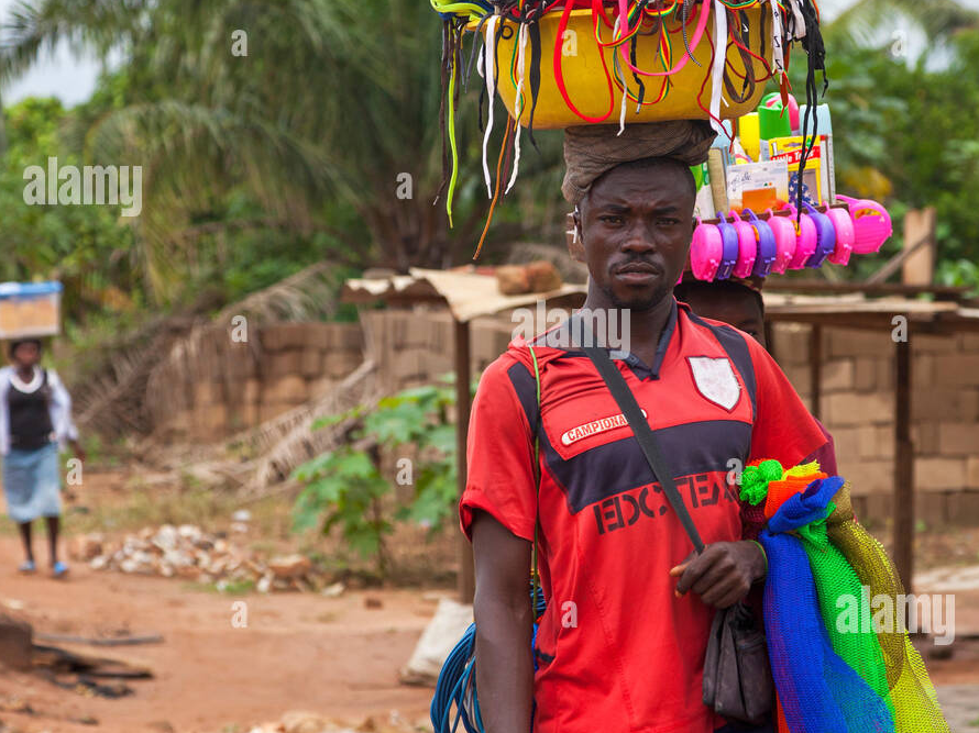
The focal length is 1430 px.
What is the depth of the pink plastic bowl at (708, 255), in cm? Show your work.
Endpoints: (709, 223), (703, 281)
Real size ≈ 11.4 cm
Size in pixels = √((709 − 703)² + (281 − 223)²) = 58 px
Distance = focal length × real size / size in pixels = 1430 × 11.4 / 58 = 281.1 cm
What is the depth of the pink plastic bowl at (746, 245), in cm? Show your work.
Endpoints: (741, 219), (743, 278)
Real size ≈ 11.8 cm
Size in pixels = √((743 − 741)² + (278 − 219)²) = 59 px
Distance = focal length × real size / size in pixels = 1430 × 11.8 / 59 = 286.0 cm
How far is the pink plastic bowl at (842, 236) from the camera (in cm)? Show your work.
Endpoints: (839, 208), (842, 265)
Real size ≈ 12.2 cm
Size in pixels = √((842 − 839)² + (265 − 208)²) = 57 px
Distance = focal length × real size / size in pixels = 1430 × 12.2 / 57 = 306.1 cm
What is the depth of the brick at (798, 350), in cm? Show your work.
Endpoints: (769, 343), (810, 343)
Real size ≈ 33.6 cm
Size in pixels = 810 − 769 = 41 px
Distance = focal length × real size / size in pixels = 1430 × 33.6 / 41 = 1171.9 cm
